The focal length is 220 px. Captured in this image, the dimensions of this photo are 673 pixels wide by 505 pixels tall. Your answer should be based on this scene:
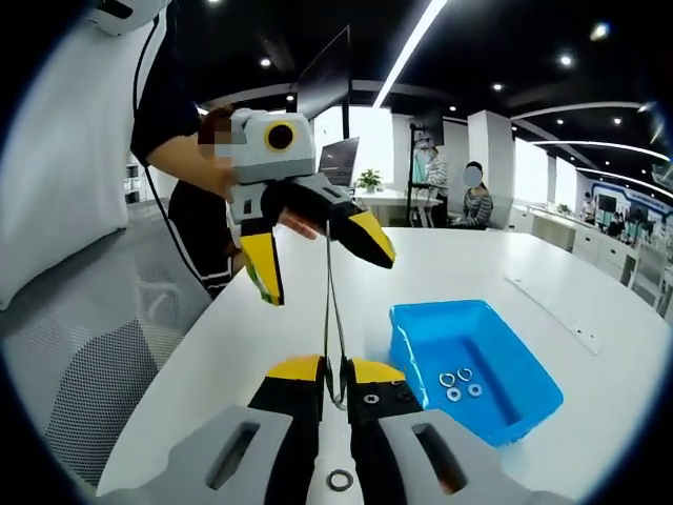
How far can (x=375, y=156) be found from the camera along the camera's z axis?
401.5cm

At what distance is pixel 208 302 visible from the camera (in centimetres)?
32.1

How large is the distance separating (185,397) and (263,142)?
0.252 m

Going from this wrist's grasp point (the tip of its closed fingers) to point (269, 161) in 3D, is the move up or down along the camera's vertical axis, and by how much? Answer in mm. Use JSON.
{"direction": "up", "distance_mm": 148}

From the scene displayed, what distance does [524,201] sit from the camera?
354.8 centimetres

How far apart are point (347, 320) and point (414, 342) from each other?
9.7cm

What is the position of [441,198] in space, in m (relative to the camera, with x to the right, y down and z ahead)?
(1.182, -0.675, 2.290)

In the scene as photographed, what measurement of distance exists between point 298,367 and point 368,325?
0.198 metres

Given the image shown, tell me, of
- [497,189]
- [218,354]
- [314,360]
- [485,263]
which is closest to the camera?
[314,360]

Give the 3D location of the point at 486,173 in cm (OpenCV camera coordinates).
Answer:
(268.2, -152.2, 315.3)

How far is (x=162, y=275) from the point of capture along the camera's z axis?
0.826 feet

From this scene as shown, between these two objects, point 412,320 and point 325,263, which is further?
point 325,263

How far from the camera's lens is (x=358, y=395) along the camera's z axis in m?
0.072

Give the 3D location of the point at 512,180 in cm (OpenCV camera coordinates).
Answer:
(335.5, -147.5, 309.7)

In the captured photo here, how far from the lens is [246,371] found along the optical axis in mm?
195

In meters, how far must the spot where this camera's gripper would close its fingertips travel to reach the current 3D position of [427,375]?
0.119

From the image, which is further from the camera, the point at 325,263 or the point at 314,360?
the point at 325,263

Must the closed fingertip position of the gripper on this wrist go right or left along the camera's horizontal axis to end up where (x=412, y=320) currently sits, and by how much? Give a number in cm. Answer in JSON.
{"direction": "right", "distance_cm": 7.6}

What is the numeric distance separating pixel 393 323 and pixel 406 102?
4724mm

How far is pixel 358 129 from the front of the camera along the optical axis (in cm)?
384.5

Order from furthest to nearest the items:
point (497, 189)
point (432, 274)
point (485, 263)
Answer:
point (497, 189) > point (485, 263) > point (432, 274)

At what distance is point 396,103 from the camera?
358.5 cm

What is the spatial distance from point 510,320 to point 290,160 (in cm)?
36.3

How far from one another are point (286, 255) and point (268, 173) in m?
0.366

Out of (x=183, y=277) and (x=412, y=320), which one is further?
(x=183, y=277)

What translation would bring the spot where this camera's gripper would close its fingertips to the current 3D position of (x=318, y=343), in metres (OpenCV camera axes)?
(-0.027, 0.039, 0.120)

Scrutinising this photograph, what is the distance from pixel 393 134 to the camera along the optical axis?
3.871m
